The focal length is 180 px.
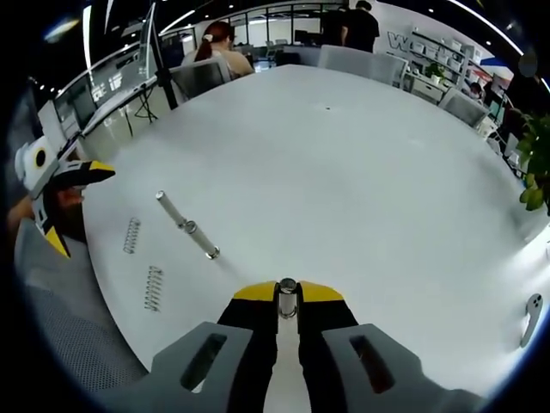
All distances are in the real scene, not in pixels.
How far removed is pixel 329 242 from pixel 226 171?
0.183m

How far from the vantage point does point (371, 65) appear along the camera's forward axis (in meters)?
0.702

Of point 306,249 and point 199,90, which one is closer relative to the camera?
point 306,249

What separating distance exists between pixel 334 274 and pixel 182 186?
0.247 m

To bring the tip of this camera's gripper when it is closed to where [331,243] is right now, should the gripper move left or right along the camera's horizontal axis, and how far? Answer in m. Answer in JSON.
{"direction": "right", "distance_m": 0.050}

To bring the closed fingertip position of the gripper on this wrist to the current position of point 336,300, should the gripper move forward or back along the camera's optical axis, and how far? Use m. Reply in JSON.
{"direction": "back", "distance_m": 0.046}

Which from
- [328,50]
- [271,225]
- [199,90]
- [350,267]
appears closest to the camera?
[350,267]

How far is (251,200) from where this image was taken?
0.232 metres

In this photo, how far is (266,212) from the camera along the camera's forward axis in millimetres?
220

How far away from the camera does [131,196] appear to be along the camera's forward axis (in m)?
0.249

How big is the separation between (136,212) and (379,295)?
0.355m

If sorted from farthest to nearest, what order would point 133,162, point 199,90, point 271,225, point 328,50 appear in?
point 199,90 → point 328,50 → point 133,162 → point 271,225

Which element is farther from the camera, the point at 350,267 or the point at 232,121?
the point at 232,121

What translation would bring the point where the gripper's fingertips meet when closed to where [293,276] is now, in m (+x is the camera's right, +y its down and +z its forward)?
(0.008, 0.011, 0.044)

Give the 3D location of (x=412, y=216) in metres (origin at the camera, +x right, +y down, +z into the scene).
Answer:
(0.182, 0.019, 0.204)

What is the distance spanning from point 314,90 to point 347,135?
309 millimetres

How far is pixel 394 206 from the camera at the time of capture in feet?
0.713

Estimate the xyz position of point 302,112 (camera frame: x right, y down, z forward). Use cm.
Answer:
(4.9, -21.8, 39.8)

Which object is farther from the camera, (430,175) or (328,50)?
(328,50)

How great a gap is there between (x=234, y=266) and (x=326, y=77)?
0.857 meters

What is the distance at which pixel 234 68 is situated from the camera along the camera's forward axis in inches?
35.80

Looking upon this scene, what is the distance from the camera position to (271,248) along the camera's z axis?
19.0cm

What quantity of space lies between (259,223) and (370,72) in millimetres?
1051

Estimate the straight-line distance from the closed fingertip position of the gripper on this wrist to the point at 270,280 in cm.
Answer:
4.8

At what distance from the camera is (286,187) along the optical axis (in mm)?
244

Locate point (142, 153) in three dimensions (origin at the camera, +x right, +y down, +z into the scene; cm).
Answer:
(-34.5, -12.2, 34.0)

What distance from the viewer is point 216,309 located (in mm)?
148
